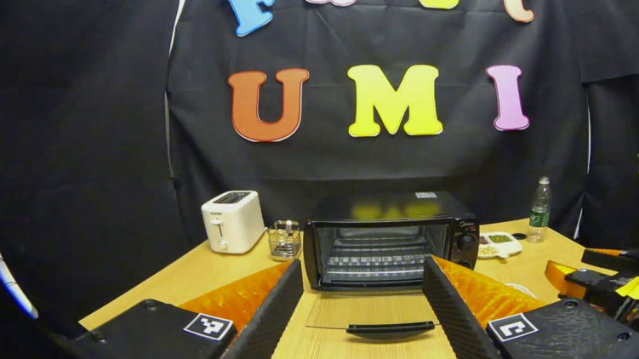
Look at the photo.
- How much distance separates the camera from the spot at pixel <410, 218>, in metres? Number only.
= 0.449
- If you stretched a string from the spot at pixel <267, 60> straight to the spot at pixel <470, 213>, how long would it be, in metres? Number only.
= 0.843
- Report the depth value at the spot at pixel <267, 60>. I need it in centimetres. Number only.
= 87.1
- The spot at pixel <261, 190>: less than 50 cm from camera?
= no
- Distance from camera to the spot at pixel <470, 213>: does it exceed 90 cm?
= no
